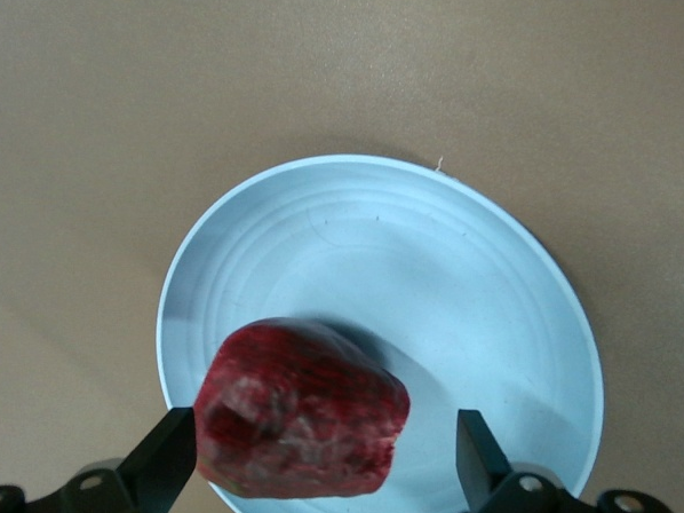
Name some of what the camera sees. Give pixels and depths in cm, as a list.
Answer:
- apple (302, 409): 14.4 cm
- light blue plate (486, 297): 18.1 cm

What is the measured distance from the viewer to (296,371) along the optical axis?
0.484 ft

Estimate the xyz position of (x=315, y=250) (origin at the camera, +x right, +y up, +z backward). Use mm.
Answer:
(-12, 3, -204)

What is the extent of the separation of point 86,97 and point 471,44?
193 mm

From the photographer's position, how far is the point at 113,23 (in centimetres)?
22.0

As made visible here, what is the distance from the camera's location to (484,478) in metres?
0.116

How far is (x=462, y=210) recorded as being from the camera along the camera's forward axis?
0.170 m

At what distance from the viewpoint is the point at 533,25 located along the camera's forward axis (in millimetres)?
164

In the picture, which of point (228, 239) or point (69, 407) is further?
point (69, 407)

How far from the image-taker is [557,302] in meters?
0.163

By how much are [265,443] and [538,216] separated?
133 millimetres

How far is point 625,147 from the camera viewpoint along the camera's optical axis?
0.532 feet

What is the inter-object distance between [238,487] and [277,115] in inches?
6.02

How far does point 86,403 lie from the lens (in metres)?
0.277

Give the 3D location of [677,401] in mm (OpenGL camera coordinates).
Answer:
(135, -58, -172)

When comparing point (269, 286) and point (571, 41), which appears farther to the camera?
point (269, 286)

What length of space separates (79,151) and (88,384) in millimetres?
140

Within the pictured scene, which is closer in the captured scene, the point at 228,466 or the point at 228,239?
the point at 228,466
